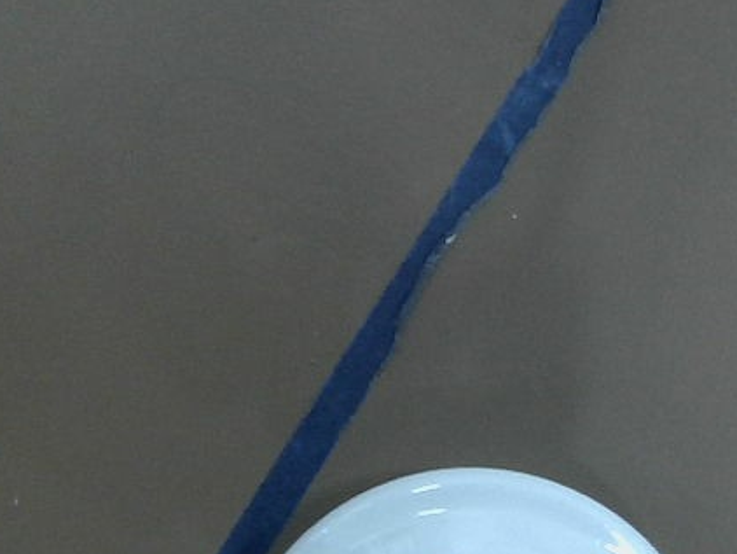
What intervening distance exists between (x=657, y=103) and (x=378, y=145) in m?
0.067

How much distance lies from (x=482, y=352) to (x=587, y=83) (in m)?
0.069

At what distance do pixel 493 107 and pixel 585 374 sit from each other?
6.7 centimetres

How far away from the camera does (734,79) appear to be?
19.0cm

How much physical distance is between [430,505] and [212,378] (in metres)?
0.060

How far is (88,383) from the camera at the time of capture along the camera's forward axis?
19.4 cm

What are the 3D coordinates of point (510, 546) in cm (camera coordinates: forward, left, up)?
(16.8, -3.0, -5.7)

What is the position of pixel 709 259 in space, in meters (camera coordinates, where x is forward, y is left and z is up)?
(0.187, -0.081, 0.004)

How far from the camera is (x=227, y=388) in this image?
19.2 centimetres

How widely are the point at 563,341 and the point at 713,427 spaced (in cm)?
4.1

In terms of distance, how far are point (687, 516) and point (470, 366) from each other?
2.43 inches

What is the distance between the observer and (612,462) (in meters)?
0.185

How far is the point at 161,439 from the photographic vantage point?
7.54 inches

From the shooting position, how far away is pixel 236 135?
0.647 feet

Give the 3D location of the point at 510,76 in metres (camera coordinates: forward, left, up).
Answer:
(0.194, -0.034, 0.048)

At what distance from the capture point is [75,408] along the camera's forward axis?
0.194m

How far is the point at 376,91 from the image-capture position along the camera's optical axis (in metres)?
0.196

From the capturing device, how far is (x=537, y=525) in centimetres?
16.8
